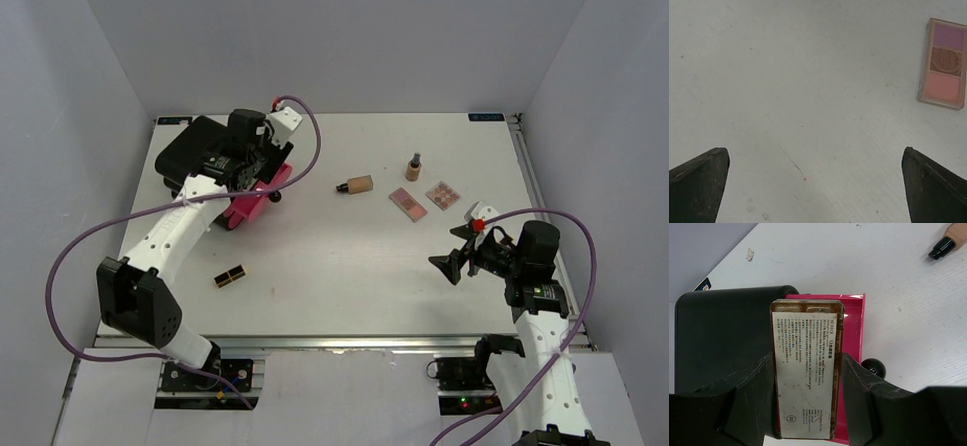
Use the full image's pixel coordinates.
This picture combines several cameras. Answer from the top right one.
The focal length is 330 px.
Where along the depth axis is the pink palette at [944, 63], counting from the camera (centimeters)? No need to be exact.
approx. 35 centimetres
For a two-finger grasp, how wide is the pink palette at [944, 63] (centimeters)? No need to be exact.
approx. 4 centimetres
